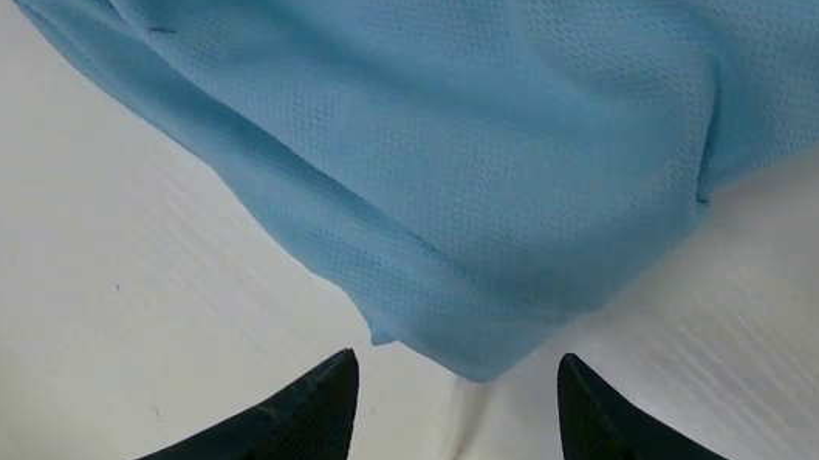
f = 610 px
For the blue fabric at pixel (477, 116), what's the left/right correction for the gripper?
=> Right 0.5 cm
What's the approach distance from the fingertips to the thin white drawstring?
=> 2.7 cm
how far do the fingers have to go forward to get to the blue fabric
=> 4.1 cm
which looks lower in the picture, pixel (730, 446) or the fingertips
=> Pixel (730, 446)
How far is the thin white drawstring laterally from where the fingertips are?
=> Right 0.3 cm
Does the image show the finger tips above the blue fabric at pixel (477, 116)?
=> No
